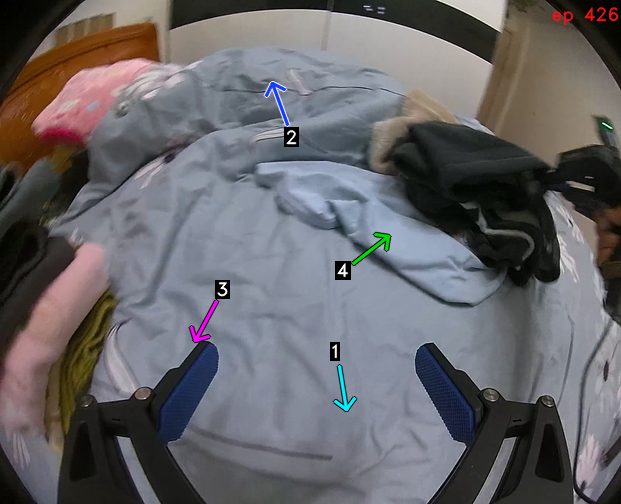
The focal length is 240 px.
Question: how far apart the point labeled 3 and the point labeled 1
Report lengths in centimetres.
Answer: 15.6 centimeters.

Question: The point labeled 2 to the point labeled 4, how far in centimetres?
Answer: 38.0 centimeters.

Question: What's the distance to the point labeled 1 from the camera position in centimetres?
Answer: 18.0 centimeters.

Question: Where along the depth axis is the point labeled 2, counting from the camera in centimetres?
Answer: 35.9 centimeters.

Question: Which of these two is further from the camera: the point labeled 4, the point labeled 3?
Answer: The point labeled 4.

